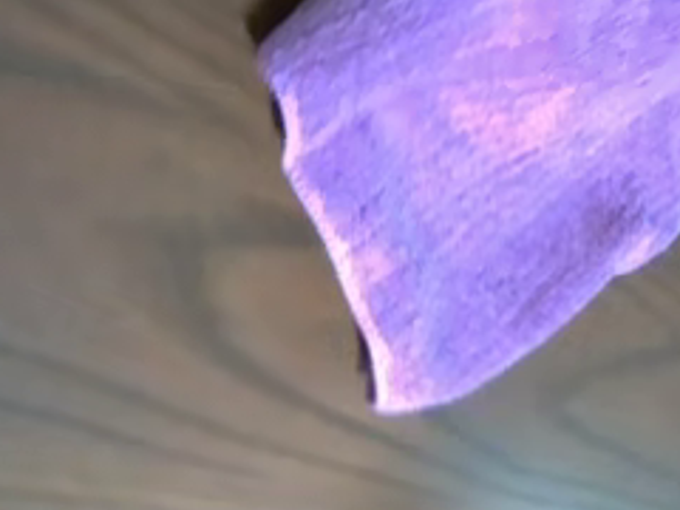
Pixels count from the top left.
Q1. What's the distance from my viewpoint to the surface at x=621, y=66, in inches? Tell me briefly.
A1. The z-distance from the camera to the surface at x=621, y=66 is 12.5 in.

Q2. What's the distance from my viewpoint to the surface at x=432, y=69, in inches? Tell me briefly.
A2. The z-distance from the camera to the surface at x=432, y=69 is 11.0 in.

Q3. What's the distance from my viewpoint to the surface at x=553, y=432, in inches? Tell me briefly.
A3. The z-distance from the camera to the surface at x=553, y=432 is 16.1 in.

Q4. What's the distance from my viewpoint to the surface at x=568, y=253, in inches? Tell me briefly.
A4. The z-distance from the camera to the surface at x=568, y=253 is 13.7 in.

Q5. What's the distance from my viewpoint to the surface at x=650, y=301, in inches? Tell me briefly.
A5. The z-distance from the camera to the surface at x=650, y=301 is 16.8 in.

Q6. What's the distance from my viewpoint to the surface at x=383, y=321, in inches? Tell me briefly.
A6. The z-distance from the camera to the surface at x=383, y=321 is 11.2 in.

